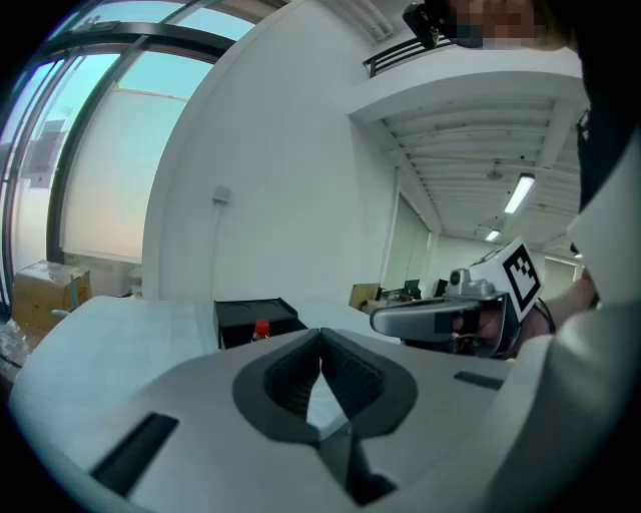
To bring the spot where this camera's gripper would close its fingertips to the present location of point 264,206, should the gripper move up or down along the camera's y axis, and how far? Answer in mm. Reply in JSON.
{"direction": "up", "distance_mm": 353}

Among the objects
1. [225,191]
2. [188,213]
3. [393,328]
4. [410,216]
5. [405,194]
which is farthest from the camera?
[410,216]

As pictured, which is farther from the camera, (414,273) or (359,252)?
(414,273)

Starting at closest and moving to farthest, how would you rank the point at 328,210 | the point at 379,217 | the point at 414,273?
the point at 328,210, the point at 379,217, the point at 414,273

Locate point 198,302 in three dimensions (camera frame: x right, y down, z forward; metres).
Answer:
(-0.689, 0.260, 0.697)

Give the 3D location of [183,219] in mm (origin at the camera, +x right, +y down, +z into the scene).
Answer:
(-690, -182, 596)

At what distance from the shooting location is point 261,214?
865 millimetres

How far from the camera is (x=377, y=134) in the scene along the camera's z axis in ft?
4.591

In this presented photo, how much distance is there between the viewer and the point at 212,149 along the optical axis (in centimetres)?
60.5

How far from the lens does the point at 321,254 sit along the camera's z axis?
48.01 inches

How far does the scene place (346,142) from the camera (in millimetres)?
1190

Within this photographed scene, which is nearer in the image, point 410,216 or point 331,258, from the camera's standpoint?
point 331,258

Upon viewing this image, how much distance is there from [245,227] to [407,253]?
311.6cm

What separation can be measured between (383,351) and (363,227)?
5.121 feet

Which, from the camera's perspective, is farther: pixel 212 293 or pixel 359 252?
pixel 359 252

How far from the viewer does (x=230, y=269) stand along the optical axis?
31.47 inches

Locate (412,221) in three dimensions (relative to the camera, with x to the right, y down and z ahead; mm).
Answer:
(1945, -729, 2912)

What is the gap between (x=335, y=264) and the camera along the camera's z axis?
4.407 feet

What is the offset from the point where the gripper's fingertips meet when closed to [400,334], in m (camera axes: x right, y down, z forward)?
(0.060, 0.014, 0.004)

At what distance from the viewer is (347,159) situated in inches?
48.35

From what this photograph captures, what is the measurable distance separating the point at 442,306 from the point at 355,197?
1.419 m

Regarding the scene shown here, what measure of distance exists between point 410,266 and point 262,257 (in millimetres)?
3362

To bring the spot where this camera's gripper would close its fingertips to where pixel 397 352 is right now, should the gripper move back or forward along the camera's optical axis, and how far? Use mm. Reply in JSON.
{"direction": "back", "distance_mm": 47}

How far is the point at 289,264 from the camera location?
1.048 metres

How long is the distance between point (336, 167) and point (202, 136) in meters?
0.979

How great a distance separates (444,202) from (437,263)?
1.995 m

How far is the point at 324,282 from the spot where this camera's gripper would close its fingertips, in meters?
1.198
